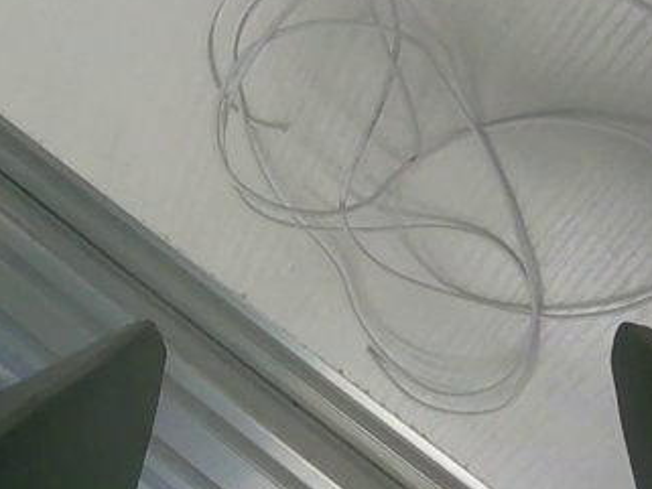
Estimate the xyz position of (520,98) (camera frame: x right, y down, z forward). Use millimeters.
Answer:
(57, -43, 230)

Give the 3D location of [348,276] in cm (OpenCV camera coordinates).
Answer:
(0.8, 1.1, 27.1)

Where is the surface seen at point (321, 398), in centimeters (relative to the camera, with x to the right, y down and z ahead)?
(-0.1, 5.7, 29.2)

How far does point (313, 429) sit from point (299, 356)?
1.17 inches

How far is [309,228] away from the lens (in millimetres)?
273

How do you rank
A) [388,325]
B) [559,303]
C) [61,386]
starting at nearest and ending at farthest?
1. [61,386]
2. [559,303]
3. [388,325]

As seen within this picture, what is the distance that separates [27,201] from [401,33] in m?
0.17

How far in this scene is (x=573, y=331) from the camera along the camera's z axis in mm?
241

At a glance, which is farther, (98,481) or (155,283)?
(155,283)

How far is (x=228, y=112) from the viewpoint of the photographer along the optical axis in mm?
275

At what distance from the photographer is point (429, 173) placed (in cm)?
24.8

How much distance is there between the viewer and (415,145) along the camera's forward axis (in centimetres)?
24.8

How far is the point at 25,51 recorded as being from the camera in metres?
0.31

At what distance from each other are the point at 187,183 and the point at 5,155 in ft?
0.28

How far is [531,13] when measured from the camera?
22.2cm

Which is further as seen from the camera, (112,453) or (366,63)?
(366,63)

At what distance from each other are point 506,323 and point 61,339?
0.19m

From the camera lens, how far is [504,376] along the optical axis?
0.26 metres

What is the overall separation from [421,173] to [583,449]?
104 millimetres

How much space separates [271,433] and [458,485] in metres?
0.07

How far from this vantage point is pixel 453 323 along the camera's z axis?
259 mm

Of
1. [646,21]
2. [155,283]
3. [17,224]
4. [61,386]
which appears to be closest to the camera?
[61,386]

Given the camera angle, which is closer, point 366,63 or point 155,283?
point 366,63
